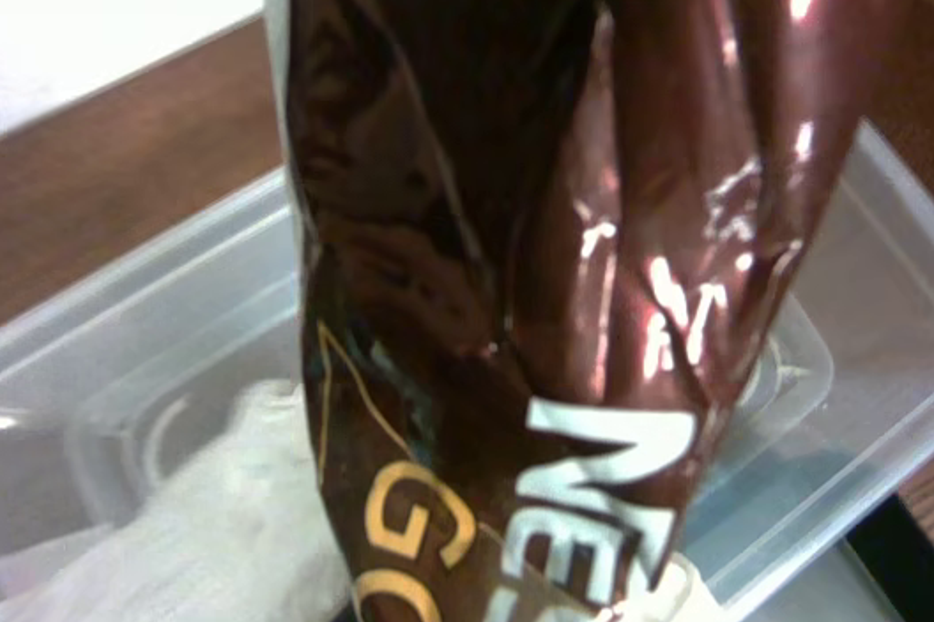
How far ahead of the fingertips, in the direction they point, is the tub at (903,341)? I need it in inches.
About 7.6 inches
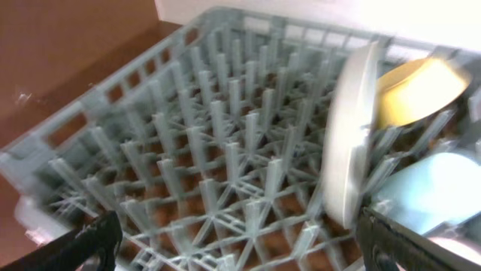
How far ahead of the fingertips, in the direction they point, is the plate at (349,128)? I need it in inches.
About 4.0 inches
